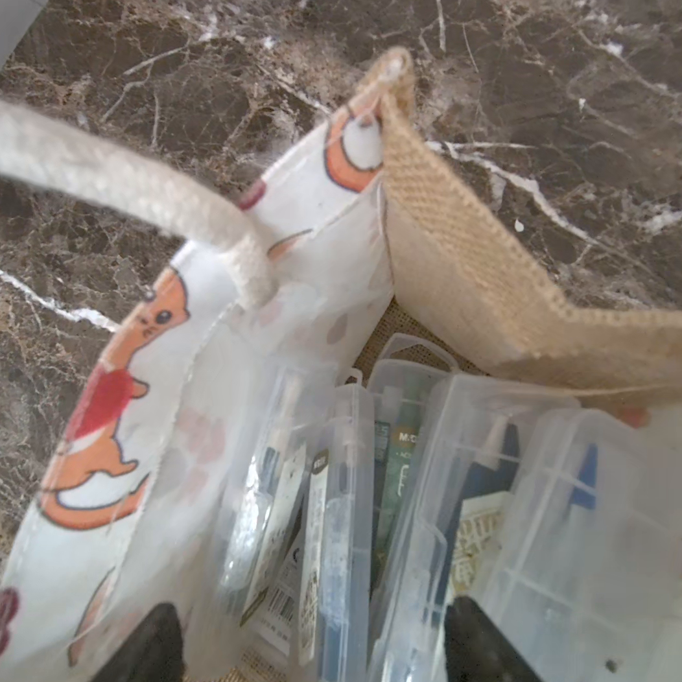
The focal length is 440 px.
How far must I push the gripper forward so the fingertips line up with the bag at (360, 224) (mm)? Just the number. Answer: 65
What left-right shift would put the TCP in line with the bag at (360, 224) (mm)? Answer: right: 12
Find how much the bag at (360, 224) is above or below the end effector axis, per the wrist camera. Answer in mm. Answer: up: 69
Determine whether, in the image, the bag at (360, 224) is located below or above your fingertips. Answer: above
